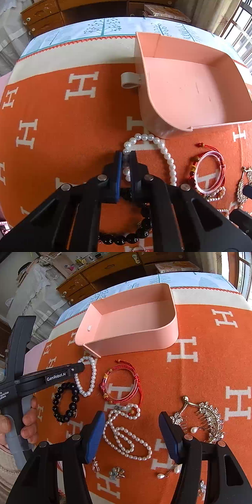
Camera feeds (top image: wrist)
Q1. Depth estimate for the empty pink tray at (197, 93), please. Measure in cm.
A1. 14.8 cm

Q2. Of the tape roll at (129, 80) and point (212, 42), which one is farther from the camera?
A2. point (212, 42)

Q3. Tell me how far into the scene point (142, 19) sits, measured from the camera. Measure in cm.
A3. 20.6 cm

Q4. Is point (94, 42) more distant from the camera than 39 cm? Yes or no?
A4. no

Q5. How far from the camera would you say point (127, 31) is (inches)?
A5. 7.4 in

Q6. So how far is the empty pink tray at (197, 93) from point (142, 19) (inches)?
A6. 9.2 in

